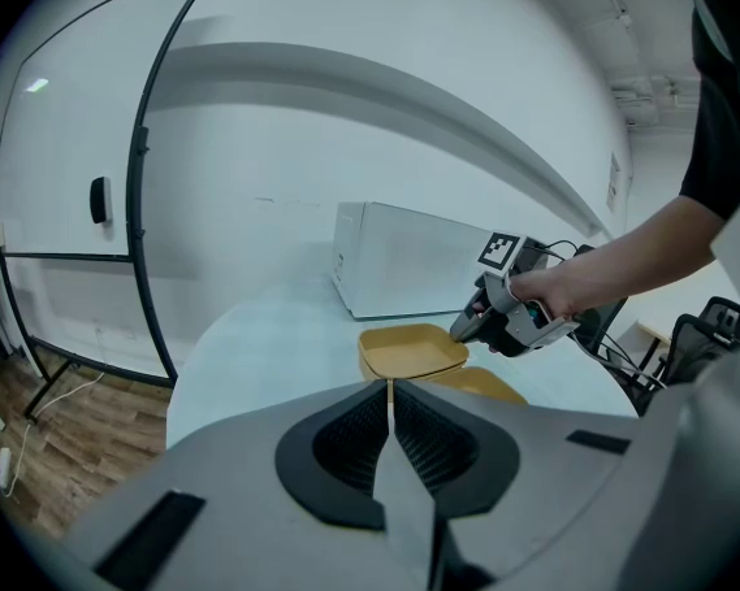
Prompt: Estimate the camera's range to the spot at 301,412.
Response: 7.1cm

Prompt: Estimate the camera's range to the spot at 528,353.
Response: 39.0cm

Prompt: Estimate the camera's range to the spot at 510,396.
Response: 22.7cm

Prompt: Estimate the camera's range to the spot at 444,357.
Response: 32.9cm

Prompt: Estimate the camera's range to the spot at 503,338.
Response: 24.4cm

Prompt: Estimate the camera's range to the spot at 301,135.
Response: 55.5cm

